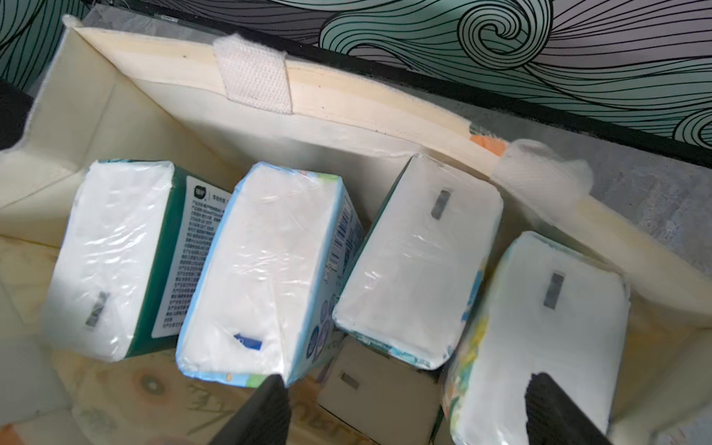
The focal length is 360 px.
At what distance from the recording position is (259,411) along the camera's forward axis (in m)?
0.086

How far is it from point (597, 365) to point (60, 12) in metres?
0.879

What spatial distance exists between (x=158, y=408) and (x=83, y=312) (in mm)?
64

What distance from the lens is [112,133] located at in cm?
22.5

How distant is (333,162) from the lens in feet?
0.770

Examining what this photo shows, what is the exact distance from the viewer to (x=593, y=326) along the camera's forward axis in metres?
0.152

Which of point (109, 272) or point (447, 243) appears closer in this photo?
point (447, 243)

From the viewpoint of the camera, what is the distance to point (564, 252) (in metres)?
0.162

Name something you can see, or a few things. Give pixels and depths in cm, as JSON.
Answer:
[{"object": "green pack", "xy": [118, 261], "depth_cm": 19.5}]

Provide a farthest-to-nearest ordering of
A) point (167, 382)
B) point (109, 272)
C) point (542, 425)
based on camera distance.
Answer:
point (167, 382) → point (109, 272) → point (542, 425)

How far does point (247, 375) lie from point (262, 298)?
0.106ft

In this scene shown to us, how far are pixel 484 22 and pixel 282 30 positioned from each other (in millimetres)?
330

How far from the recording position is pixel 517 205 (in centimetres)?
17.7

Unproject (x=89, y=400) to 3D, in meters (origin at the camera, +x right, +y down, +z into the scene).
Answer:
(-0.124, 0.077, 0.194)

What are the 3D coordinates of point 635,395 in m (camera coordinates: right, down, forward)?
(0.118, 0.068, 0.144)

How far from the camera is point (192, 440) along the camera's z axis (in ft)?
0.690

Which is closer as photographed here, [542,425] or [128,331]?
[542,425]

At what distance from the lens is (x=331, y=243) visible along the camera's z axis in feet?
0.647
